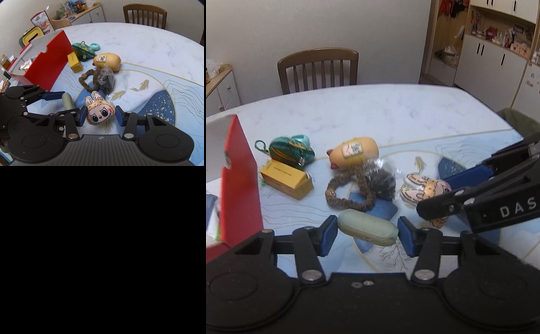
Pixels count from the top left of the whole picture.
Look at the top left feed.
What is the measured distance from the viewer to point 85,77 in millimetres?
264

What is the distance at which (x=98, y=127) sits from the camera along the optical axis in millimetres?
188

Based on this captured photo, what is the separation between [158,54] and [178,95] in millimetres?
153

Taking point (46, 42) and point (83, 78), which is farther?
point (46, 42)

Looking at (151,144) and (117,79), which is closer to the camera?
(151,144)

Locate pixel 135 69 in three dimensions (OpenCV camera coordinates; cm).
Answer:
(9.5, -4.3, 24.8)

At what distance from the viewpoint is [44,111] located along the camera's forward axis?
24.0 cm

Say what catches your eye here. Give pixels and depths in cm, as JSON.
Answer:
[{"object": "rabbit-faced plush", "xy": [100, 112], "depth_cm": 13.4}, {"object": "red box", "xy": [51, 64], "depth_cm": 26.6}]

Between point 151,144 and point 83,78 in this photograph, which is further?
point 83,78

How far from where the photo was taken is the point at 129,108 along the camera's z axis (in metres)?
0.20

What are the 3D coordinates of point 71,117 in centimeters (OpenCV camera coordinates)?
(-2.8, 3.0, 8.4)

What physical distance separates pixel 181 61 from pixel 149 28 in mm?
245

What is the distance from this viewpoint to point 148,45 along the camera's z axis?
29.2cm

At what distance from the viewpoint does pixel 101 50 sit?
32.9 centimetres

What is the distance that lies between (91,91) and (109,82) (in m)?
0.05

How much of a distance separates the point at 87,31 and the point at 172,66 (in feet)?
1.42

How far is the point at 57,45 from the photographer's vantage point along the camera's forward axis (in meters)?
0.27

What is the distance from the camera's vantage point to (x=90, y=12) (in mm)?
760
